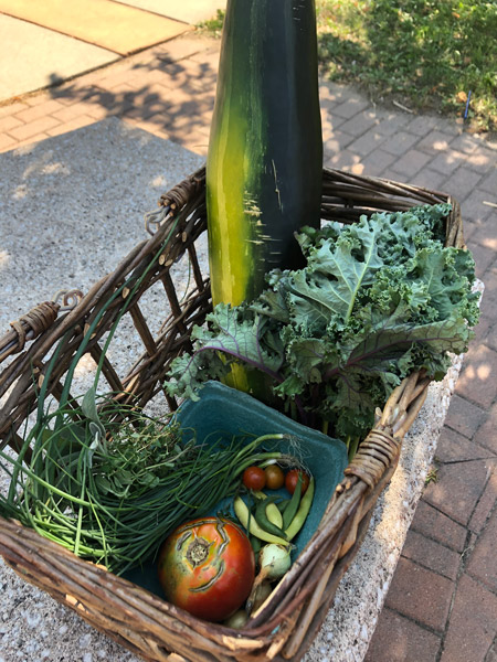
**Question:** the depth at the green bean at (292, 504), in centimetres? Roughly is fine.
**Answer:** 82 centimetres

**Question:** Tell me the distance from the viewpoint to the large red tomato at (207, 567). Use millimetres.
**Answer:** 731 millimetres

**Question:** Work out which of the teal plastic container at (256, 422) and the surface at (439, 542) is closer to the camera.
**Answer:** the teal plastic container at (256, 422)

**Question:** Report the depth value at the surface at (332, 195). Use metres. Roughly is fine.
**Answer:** 0.96 metres

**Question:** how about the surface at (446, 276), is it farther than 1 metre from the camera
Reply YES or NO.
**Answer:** NO

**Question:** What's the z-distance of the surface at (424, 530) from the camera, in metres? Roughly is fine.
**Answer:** 1.03 metres

